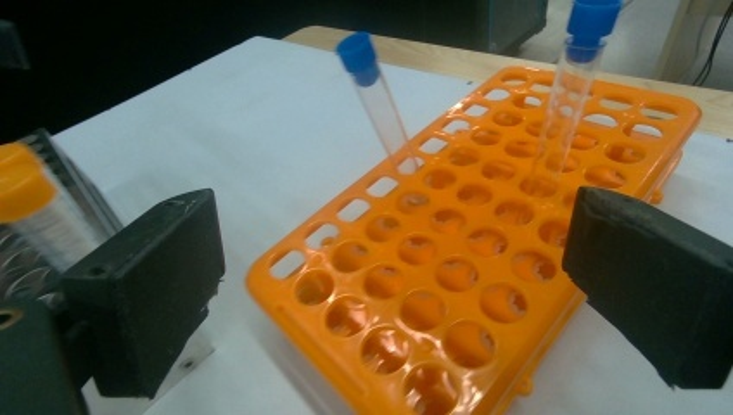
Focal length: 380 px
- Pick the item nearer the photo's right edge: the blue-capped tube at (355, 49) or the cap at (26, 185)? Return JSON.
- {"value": "the blue-capped tube"}
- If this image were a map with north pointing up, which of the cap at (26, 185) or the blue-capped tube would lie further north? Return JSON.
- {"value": "the blue-capped tube"}
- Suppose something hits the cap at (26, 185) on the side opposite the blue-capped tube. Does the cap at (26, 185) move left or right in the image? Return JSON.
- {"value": "right"}
